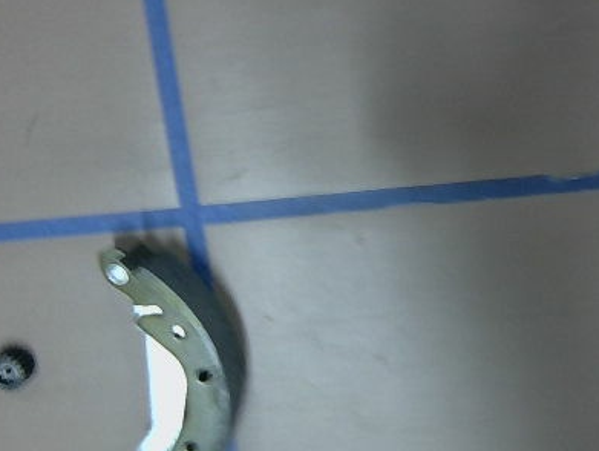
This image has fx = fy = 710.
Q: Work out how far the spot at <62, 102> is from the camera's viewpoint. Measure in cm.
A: 35.4
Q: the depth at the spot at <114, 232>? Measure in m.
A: 0.369
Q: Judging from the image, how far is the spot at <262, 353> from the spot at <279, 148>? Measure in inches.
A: 4.3
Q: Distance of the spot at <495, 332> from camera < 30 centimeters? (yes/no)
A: no
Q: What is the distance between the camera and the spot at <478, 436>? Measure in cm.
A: 37.5
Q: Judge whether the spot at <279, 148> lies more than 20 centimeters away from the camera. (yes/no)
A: yes
